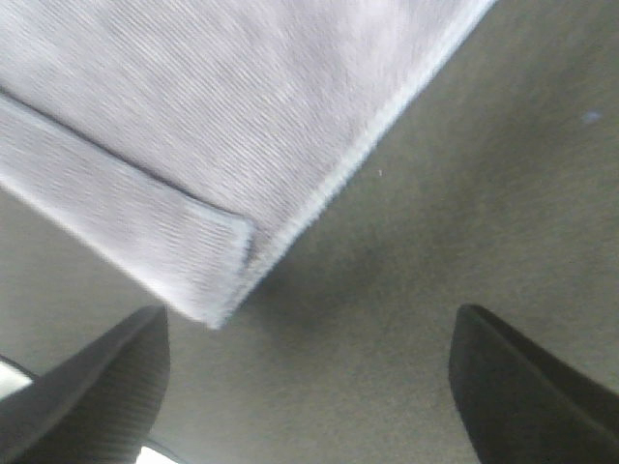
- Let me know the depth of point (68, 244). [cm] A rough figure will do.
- 17 cm
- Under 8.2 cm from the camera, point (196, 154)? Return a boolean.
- false
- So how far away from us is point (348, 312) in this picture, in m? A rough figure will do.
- 0.17 m
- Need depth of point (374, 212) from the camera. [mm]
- 156 mm
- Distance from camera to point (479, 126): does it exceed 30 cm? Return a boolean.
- false
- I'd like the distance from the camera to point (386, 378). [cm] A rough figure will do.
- 17 cm
